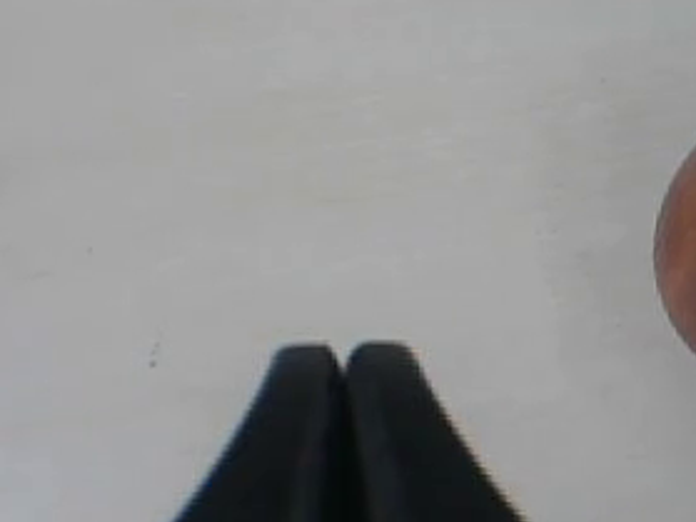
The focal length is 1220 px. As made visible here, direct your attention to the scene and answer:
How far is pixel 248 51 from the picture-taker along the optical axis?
0.42 meters

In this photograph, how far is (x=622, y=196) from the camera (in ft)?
1.27

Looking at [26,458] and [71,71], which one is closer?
[26,458]

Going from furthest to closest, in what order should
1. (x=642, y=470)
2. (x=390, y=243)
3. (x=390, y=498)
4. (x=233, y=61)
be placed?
(x=233, y=61)
(x=390, y=243)
(x=642, y=470)
(x=390, y=498)

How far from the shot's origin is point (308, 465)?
94 mm

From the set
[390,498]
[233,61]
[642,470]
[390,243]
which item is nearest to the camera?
[390,498]

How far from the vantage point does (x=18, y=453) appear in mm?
372

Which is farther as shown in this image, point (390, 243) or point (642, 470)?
point (390, 243)

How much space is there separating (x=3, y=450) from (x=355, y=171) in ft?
0.45

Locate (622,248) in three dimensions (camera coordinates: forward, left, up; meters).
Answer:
(0.381, -0.084, 0.004)

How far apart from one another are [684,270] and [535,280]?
0.203 feet

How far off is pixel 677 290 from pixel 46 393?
7.37 inches

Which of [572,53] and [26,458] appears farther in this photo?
[572,53]

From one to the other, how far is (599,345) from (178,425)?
0.416ft

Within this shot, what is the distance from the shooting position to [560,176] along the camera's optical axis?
392 millimetres

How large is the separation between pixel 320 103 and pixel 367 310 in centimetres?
7.4

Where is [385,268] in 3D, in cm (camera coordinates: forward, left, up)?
(38.4, -1.2, -0.2)

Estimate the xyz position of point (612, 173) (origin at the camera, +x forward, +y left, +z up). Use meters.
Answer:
(0.391, -0.084, 0.028)

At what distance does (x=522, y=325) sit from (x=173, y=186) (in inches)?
4.73

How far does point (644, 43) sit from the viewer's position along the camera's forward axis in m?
0.41

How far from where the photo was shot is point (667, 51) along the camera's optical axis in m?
0.41

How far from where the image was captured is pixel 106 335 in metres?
0.38

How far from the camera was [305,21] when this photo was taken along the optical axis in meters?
0.42
